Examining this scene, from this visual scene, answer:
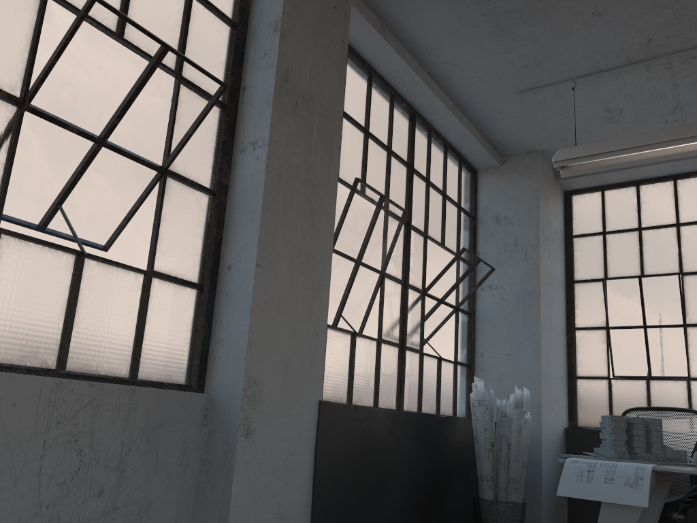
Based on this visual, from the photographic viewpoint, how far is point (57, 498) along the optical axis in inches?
79.2

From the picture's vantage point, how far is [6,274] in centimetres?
201

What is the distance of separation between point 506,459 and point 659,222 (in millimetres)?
2848

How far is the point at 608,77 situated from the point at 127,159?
132 inches

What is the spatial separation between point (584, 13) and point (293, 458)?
3033mm

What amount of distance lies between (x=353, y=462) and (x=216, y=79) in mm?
1965

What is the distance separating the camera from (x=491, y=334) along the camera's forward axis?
5.16 m

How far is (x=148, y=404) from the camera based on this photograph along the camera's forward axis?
7.67 ft

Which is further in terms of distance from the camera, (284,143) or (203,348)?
(284,143)

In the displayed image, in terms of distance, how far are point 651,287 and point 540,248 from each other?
1046mm

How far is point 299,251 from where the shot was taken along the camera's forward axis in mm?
2909

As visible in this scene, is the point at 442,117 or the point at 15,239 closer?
the point at 15,239

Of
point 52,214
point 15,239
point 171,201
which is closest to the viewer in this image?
point 15,239

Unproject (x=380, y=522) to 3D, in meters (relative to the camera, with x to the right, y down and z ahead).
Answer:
(0.18, 1.33, 3.29)

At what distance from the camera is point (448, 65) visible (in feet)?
13.7

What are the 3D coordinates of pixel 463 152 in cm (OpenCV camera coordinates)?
(100, -110, 526)

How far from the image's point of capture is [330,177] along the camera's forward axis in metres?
3.18

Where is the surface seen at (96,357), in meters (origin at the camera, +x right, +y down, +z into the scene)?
(-0.94, 0.29, 2.26)

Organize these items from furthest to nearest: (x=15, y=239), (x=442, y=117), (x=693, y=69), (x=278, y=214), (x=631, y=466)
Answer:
(x=442, y=117), (x=693, y=69), (x=631, y=466), (x=278, y=214), (x=15, y=239)

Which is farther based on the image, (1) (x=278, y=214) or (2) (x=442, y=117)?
(2) (x=442, y=117)

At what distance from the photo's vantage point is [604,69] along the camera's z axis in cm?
411

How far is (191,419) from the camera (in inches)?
98.8

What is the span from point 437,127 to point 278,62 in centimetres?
224
